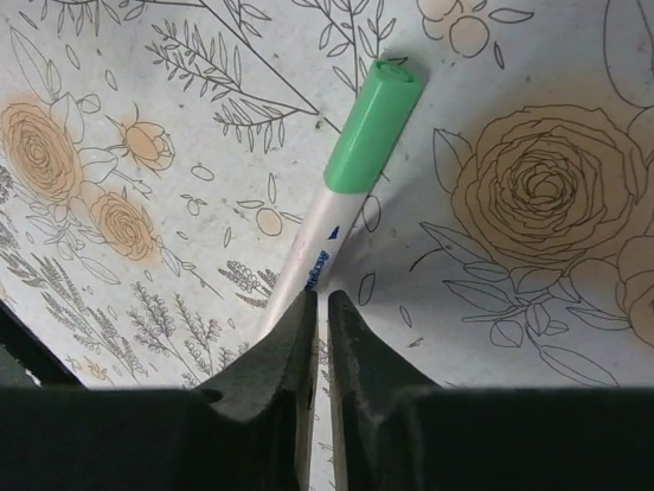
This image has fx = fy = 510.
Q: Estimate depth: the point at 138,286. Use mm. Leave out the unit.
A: 198
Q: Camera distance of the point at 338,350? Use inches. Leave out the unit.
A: 4.2
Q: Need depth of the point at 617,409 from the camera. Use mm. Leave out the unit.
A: 33
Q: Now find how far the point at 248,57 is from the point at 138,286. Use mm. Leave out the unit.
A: 107
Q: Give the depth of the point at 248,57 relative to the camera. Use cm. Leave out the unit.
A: 13.0
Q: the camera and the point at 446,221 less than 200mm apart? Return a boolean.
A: true
